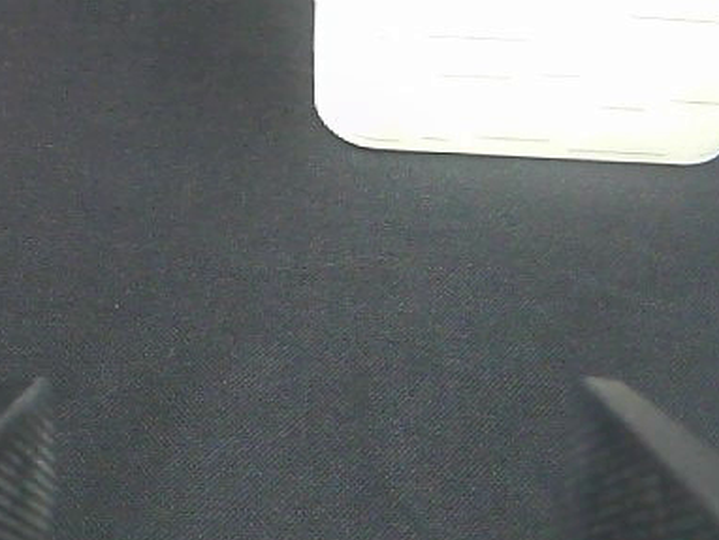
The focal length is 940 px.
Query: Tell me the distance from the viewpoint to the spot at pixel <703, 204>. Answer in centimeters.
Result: From where the picture was taken, the spot at pixel <703, 204> is about 49.4 cm away.
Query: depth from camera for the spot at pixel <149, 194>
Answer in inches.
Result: Looking through the camera, the spot at pixel <149, 194> is about 17.7 in away.
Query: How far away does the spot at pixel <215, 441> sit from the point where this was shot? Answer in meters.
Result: The distance between the lens and the spot at pixel <215, 441> is 0.384 m.
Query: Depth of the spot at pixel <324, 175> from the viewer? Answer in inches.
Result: The range from the camera to the spot at pixel <324, 175> is 18.5 in.
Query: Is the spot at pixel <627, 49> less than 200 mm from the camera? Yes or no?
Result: no
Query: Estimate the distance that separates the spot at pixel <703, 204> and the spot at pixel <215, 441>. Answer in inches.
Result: The distance from the spot at pixel <703, 204> to the spot at pixel <215, 441> is 10.9 in.
